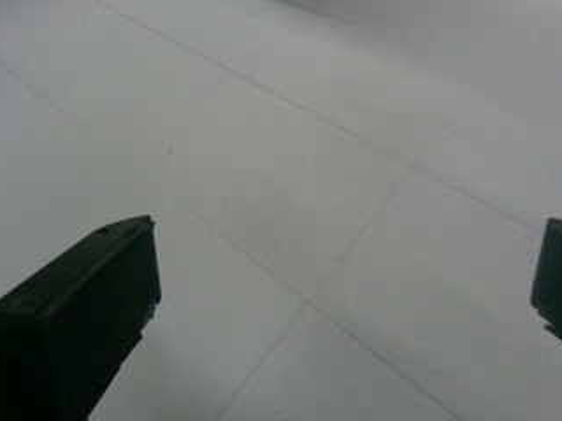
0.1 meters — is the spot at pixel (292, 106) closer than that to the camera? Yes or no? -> no
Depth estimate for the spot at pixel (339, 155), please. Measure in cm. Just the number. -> 21.5
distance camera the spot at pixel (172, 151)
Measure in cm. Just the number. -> 24.1
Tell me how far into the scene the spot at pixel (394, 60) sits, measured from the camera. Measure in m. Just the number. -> 0.239
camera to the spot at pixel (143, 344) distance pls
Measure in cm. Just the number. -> 18.9
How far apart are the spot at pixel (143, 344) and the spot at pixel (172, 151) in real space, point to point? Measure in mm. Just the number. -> 114
